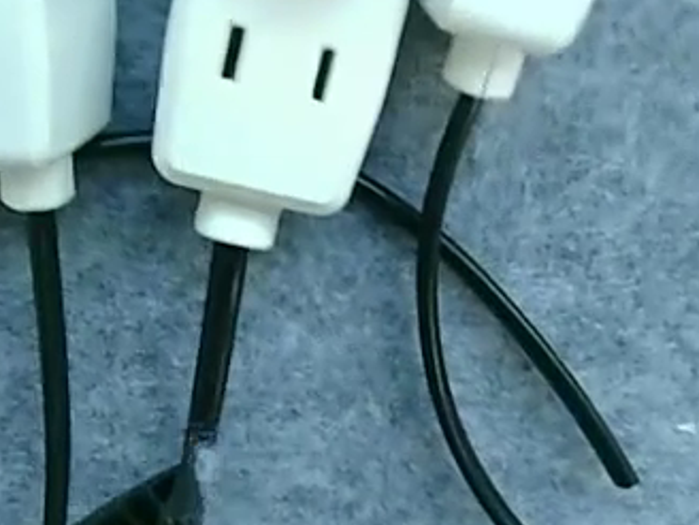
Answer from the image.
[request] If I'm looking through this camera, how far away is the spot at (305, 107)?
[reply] 12.7 centimeters or so.
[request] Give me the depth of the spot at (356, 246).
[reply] It's roughly 15.6 centimeters from the lens.
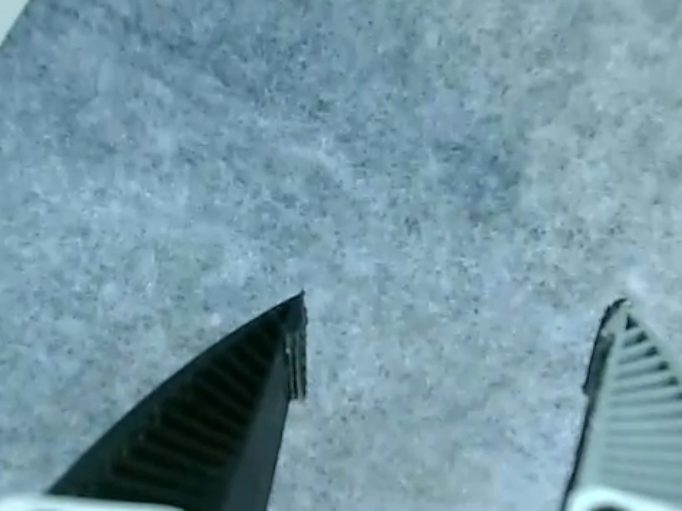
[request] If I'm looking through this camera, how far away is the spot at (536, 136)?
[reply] 13.5 centimeters or so.
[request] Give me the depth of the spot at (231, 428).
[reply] It's roughly 9.6 centimeters from the lens.
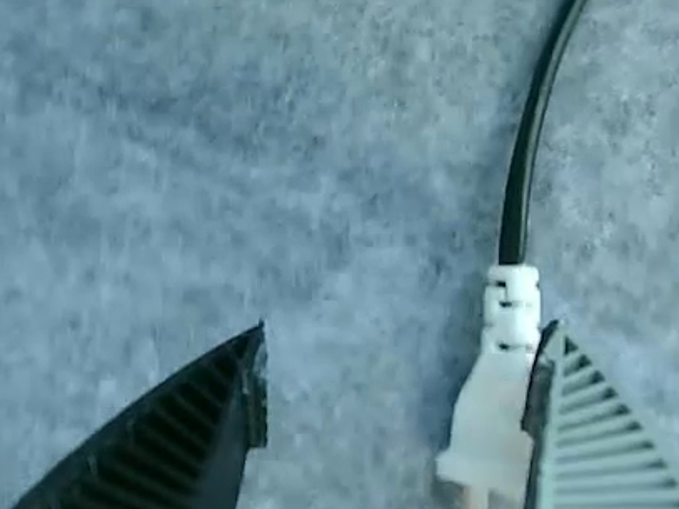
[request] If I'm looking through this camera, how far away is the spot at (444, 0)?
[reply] 14.1 centimeters or so.
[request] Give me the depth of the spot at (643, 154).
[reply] It's roughly 14.2 centimeters from the lens.
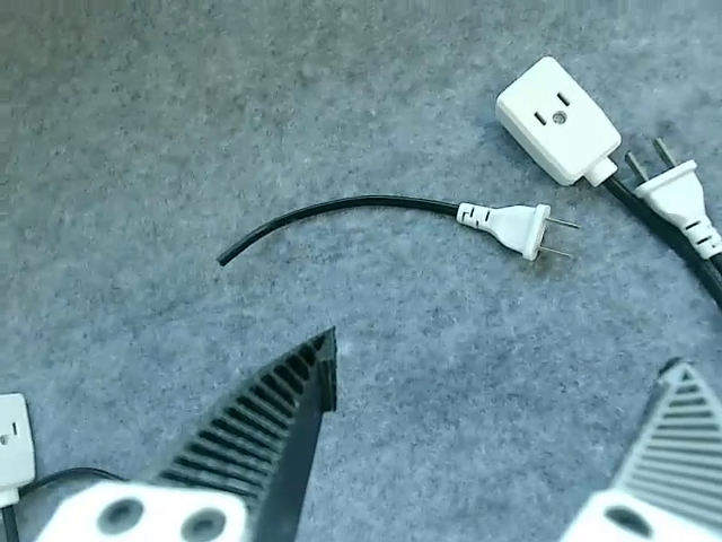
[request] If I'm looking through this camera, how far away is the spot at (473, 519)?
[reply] 21.1 centimeters or so.
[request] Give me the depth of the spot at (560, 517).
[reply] It's roughly 20.3 centimeters from the lens.
